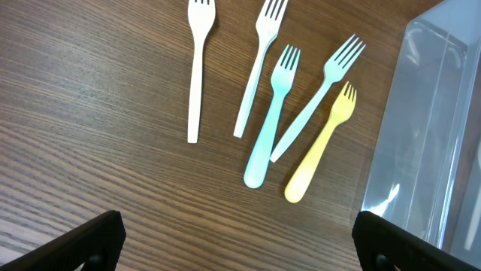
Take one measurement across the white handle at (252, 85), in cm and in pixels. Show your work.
True span ~ 11.1 cm
Endpoints: (238, 137), (265, 41)
Span in the image = sqrt((265 - 238)**2 + (137 - 41)**2) = 100 px
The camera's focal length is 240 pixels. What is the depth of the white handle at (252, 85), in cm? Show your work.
Distance from the camera = focal length * true span / span in the image = 240 * 11.1 / 100 = 26.6 cm
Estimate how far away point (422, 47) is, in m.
0.335
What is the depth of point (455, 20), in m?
0.315
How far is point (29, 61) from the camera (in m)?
0.217
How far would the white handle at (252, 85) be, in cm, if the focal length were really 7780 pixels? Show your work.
Distance from the camera = focal length * true span / span in the image = 7780 * 11.1 / 100 = 863.6 cm
